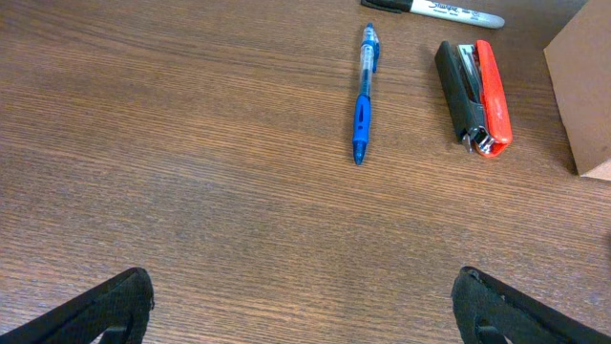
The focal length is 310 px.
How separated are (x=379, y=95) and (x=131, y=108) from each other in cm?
19.0

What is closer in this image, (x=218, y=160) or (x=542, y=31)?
(x=218, y=160)

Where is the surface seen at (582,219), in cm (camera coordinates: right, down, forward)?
(18.5, 3.1, 20.5)

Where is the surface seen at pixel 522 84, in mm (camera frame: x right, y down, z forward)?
(183, -75, 259)

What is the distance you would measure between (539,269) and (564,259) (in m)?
0.019

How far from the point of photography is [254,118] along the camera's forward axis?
230 millimetres

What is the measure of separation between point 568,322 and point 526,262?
0.156m

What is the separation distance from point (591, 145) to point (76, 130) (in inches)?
14.17

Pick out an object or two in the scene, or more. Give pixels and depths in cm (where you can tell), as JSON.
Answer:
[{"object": "blue pen", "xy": [363, 96], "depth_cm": 23.2}, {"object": "black marker", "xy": [439, 8]}, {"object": "red-and-black stapler", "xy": [476, 96], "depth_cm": 22.6}]

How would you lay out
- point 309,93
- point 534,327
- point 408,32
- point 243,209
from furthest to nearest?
point 408,32, point 309,93, point 243,209, point 534,327

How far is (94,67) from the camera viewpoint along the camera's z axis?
0.809 ft

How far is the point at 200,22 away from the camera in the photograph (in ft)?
0.906

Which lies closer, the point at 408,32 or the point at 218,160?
the point at 218,160

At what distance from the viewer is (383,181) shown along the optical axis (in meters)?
0.212

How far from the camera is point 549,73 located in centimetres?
26.7

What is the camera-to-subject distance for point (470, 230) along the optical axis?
19.8 cm

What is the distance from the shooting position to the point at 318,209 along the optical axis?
200 mm

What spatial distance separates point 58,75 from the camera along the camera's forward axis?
241 millimetres
